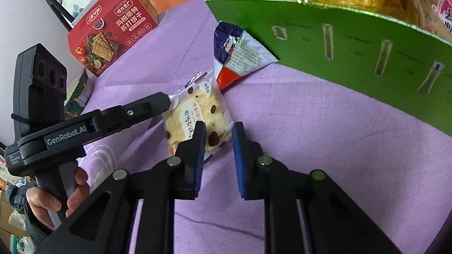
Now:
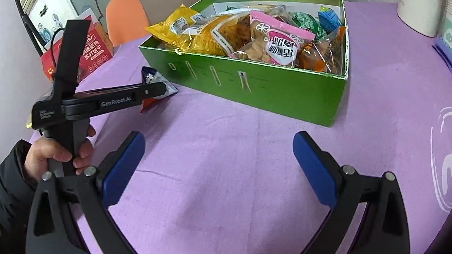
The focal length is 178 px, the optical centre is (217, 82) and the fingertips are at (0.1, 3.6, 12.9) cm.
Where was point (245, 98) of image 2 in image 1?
[408, 101]
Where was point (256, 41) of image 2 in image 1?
[429, 9]
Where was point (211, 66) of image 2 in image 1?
[387, 41]
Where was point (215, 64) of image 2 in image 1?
[398, 40]
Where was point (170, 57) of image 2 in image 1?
[289, 14]
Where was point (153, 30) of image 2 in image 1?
out of view
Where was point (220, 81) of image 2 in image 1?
[384, 71]
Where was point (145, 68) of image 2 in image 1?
[223, 26]
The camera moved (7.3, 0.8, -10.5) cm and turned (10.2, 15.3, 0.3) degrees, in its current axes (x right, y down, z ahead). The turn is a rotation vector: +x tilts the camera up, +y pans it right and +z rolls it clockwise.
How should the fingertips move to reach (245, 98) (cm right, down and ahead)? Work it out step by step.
Same point in image 1: (408, 101)
Lens distortion: too large to triangulate
Depth by eye ≈ 19.5 cm
Right of the camera = (x - centre x) * depth / focal length = (245 - 217) * 19.5 / 178 = 3.1 cm
Down from the camera = (y - centre y) * depth / focal length = (98 - 82) * 19.5 / 178 = 1.8 cm
From the fingertips = (right, down, depth) - fingertips = (3.1, 1.8, 19.5) - (0.1, 3.6, 12.9) = (3.0, -1.8, 6.6) cm
Between the fingers? no
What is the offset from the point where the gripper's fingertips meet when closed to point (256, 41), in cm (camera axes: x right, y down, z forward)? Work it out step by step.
Same point in image 1: (429, 9)
Lens distortion: too large to triangulate
Depth by eye ≈ 18.1 cm
Right of the camera ≈ 4.1 cm
Down from the camera ≈ -4.3 cm
From the fingertips = (right, down, depth) - fingertips = (4.1, -4.3, 18.1) - (0.1, 3.6, 12.9) = (4.0, -7.9, 5.2) cm
Between the fingers? no
